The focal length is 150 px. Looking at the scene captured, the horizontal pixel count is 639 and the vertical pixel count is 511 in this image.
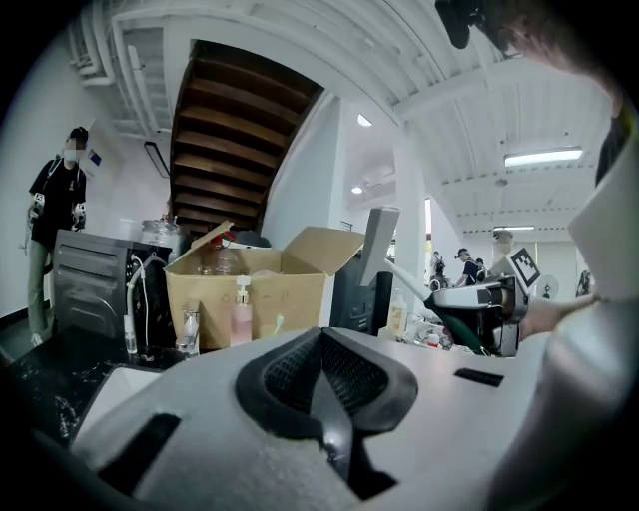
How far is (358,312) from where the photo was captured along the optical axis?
1.177 m

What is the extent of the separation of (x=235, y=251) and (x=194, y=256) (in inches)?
10.33

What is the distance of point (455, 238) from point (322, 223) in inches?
232.91

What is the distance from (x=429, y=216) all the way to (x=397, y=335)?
6316 mm

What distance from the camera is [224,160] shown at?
1.432m

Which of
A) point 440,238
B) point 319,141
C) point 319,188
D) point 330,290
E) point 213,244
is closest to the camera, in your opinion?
point 213,244

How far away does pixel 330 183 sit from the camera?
94.5 centimetres

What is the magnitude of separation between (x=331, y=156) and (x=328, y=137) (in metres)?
0.270

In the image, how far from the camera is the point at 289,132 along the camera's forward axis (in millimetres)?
1385

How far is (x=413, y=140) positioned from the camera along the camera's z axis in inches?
53.21

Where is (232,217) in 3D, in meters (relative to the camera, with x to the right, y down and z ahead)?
(-1.370, -0.581, 2.128)

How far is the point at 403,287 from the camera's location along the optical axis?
1.259m

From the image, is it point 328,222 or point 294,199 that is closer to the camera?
point 328,222

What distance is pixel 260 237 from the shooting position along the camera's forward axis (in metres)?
1.410

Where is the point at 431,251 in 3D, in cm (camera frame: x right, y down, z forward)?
(431.6, -12.2, 503.1)

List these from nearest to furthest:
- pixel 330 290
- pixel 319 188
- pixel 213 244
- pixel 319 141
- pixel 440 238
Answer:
pixel 213 244 → pixel 330 290 → pixel 319 188 → pixel 319 141 → pixel 440 238

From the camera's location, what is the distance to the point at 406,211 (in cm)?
133.4

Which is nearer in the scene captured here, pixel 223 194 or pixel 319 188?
pixel 319 188

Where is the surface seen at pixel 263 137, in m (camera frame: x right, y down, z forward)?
(-0.594, -1.228, 1.290)

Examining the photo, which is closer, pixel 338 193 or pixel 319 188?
pixel 338 193

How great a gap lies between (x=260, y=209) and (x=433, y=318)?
273.1 cm

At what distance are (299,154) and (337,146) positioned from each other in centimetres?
82.4

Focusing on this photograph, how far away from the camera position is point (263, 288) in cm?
44.1
